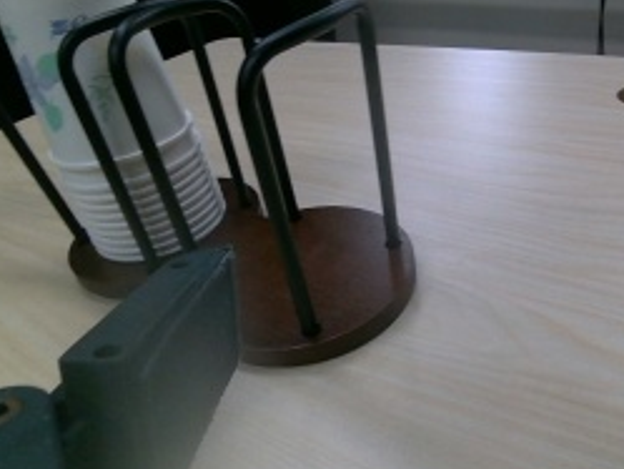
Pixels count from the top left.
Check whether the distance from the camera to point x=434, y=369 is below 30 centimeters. Yes.
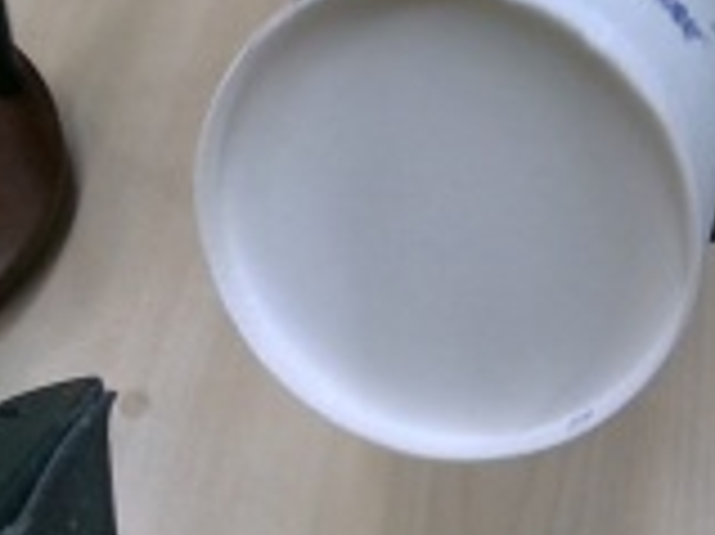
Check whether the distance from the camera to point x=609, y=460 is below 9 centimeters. No.
